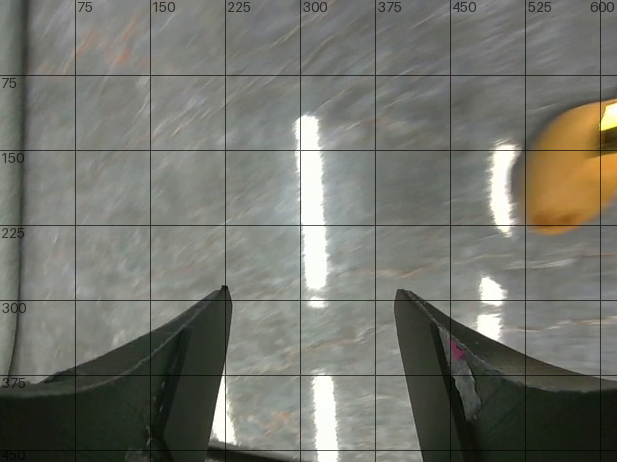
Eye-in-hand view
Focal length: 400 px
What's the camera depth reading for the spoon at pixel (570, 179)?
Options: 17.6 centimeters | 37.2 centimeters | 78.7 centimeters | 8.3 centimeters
17.6 centimeters
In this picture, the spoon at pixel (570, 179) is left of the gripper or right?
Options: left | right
right
